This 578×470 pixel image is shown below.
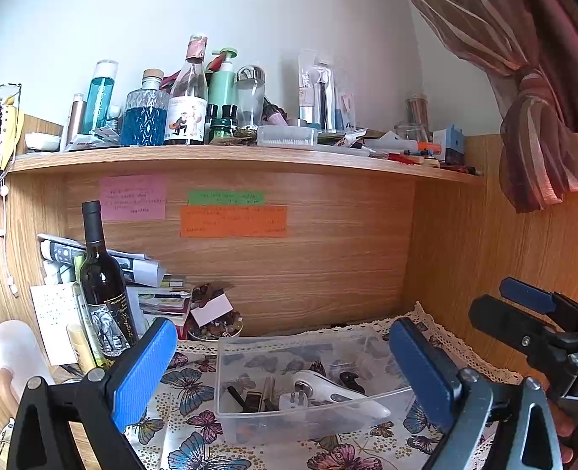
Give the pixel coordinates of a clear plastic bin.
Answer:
(241, 420)

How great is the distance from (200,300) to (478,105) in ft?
2.236

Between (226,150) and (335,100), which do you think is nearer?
(226,150)

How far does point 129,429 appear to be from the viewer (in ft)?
0.703

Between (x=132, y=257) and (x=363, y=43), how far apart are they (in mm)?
669

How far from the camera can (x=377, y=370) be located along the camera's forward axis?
389 millimetres

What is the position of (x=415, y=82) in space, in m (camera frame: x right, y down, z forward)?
(0.336, -0.407, 0.537)

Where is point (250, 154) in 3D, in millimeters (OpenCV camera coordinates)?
(-40, -85, 261)

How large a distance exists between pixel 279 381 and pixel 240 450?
0.149 m

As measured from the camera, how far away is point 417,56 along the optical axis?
0.524 metres

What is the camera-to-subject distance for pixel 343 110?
460mm

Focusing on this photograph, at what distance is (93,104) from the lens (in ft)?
0.912

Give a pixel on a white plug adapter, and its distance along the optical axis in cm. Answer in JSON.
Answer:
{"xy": [295, 400], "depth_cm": 29.2}

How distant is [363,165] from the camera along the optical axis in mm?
296

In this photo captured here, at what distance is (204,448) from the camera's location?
0.717ft

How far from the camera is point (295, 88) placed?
1.567ft

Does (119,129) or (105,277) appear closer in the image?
(105,277)

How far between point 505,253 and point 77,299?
69.6cm

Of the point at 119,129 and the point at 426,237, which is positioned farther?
the point at 426,237

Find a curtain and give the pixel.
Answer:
(536, 101)

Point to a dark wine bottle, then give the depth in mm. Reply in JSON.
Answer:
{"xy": [102, 278], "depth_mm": 270}
